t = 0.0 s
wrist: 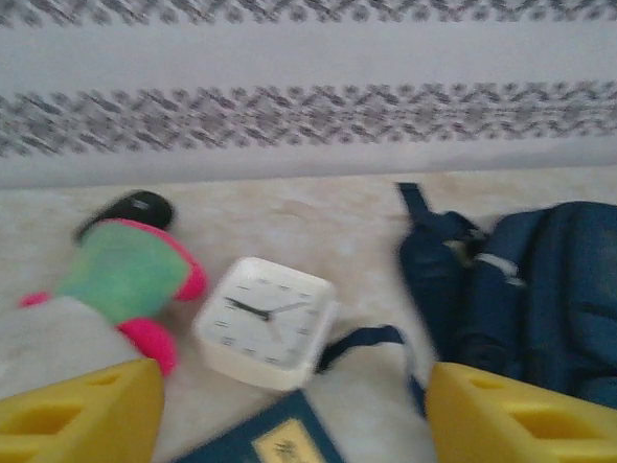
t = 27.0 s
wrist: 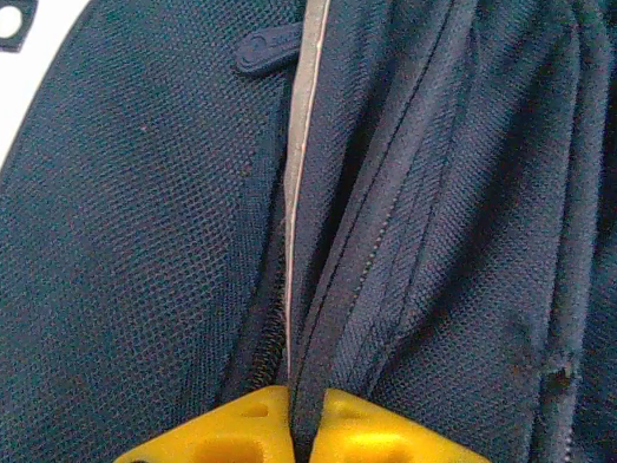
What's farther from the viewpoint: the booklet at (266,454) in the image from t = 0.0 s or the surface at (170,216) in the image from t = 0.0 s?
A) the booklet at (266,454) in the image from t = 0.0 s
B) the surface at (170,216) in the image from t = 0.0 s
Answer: B) the surface at (170,216) in the image from t = 0.0 s
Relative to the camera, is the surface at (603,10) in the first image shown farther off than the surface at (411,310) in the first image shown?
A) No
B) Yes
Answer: B) Yes
